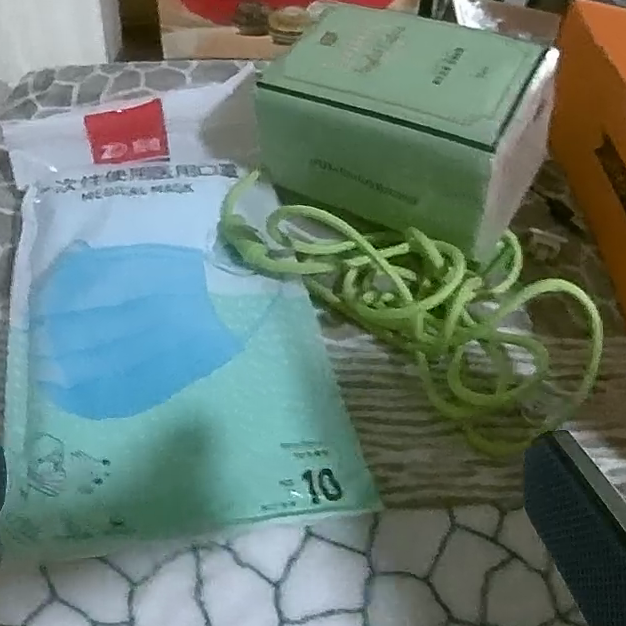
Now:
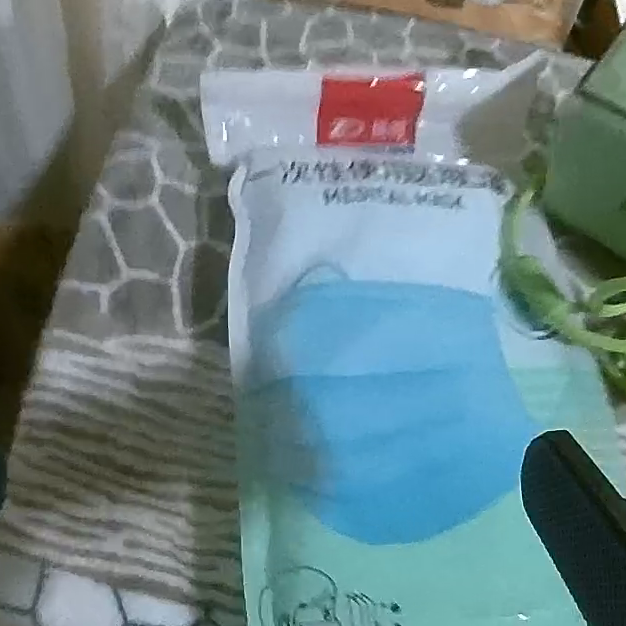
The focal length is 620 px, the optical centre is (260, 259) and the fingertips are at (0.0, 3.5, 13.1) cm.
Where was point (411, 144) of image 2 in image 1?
[167, 153]
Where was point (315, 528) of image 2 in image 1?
[52, 409]
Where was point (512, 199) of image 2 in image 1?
[240, 179]
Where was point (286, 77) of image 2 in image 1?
[60, 119]
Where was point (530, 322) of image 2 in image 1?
[240, 264]
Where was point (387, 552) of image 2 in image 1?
[102, 424]
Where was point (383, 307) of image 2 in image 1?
[112, 263]
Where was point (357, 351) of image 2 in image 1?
[90, 293]
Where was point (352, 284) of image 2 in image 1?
[92, 251]
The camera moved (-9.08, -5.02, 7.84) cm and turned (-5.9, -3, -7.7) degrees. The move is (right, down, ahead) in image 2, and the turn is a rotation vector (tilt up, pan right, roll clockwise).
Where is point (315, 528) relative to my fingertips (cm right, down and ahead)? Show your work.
Match in image 1: (52, 409)
Lens distortion: too large to triangulate
Depth ≈ 16.0 cm
Right of the camera ≈ 1.5 cm
Down from the camera ≈ 7.5 cm
Offset = (right, down, depth) − fingertips = (1.5, 7.5, 16.0) − (0.0, 3.5, 13.1) = (1.5, 4.0, 2.9) cm
Would closing now pinch that exact spot? no
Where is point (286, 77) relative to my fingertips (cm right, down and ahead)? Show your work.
Match in image 1: (60, 119)
Lens distortion: too large to triangulate
Depth ≈ 24.0 cm
Right of the camera ≈ 1.0 cm
Down from the camera ≈ -7.3 cm
Offset = (right, down, depth) − fingertips = (1.0, -7.3, 24.0) − (0.0, 3.5, 13.1) = (1.0, -10.8, 10.9) cm
Would closing now pinch that exact spot? no
